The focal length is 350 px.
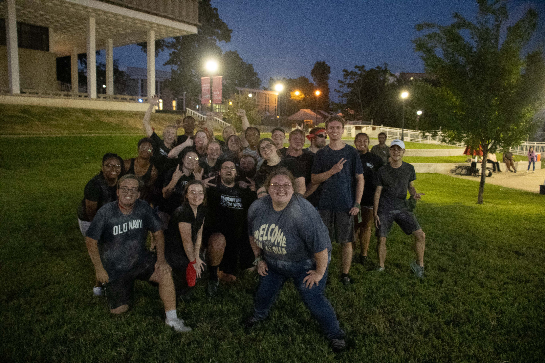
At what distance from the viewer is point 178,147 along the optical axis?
19.4 feet

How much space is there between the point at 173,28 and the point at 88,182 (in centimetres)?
3076

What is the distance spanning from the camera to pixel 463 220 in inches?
331

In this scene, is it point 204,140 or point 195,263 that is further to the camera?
point 204,140

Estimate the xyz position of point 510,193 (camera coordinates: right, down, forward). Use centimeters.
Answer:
(920, 47, 1355)

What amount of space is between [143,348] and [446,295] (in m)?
3.61

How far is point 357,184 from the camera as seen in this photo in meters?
4.57

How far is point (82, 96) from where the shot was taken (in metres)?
28.4

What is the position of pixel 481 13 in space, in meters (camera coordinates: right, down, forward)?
(5.91, -4.77, 9.91)

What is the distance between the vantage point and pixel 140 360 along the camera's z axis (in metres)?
3.19

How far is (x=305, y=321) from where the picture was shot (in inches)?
152

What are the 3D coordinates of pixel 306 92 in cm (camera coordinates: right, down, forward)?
(742, -1944, 7681)

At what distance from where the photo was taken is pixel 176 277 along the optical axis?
4.81 meters

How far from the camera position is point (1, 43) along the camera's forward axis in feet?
93.5

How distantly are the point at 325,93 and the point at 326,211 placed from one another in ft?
249

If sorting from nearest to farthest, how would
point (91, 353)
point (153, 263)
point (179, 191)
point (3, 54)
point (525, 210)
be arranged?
1. point (91, 353)
2. point (153, 263)
3. point (179, 191)
4. point (525, 210)
5. point (3, 54)

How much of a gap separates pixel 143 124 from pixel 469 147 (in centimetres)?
1064

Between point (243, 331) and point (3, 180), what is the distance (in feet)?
42.3

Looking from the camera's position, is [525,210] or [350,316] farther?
[525,210]

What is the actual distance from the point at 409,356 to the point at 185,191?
2913 millimetres

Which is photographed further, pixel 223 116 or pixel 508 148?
pixel 223 116

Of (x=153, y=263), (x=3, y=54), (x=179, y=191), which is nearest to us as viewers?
(x=153, y=263)

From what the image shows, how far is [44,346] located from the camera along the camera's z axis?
11.0 feet
